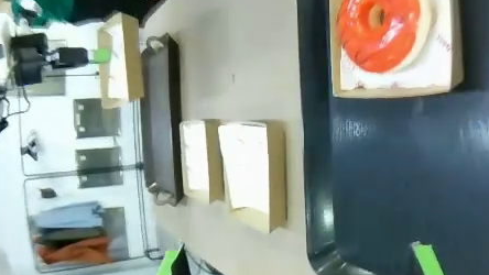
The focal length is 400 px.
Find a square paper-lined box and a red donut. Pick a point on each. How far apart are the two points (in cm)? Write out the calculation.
Square paper-lined box: at (252, 146), depth ≈ 55.5 cm
Red donut: at (384, 14), depth ≈ 30.9 cm
Offset across the image ≈ 17.1 cm
Depth offset = 55.5 - 30.9 = 24.6 cm
Distance = √(offset across the image² + depth offset²) = √(17.1² + 24.6²) = 30.0 cm
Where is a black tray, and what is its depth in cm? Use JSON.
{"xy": [466, 172], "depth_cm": 29.4}
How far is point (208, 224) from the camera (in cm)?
74.3
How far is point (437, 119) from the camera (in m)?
0.32
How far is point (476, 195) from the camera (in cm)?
28.8
